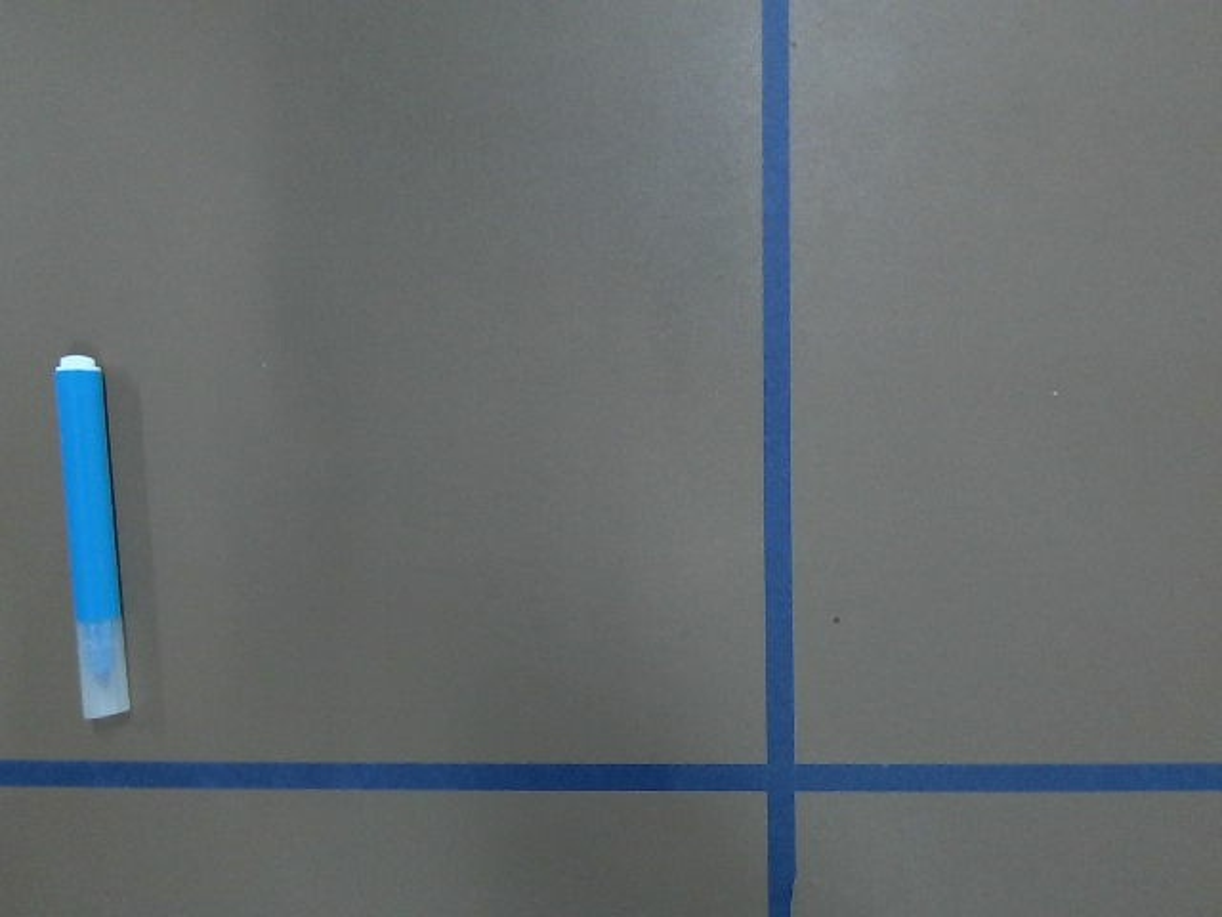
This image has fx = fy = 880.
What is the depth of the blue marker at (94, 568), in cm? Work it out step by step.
Physical size: about 13.4 cm
Opposite edges: (77, 355), (106, 715)
Size in pixels = sqrt((106 - 77)^2 + (715 - 355)^2) = 361 px
Distance from the camera = focal length * physical size / size in pixels = 880 * 13.4 / 361 = 32.7 cm
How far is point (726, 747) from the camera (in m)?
0.323
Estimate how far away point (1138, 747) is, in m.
0.317
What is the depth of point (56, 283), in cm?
34.1
